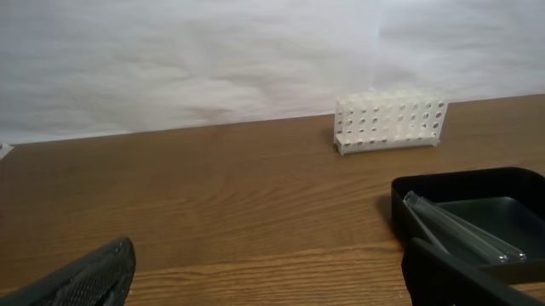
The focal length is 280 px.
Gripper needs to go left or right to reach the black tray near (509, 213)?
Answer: right
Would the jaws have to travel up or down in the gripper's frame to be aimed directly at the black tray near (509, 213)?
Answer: Down
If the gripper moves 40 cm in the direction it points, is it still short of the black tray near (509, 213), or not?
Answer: No
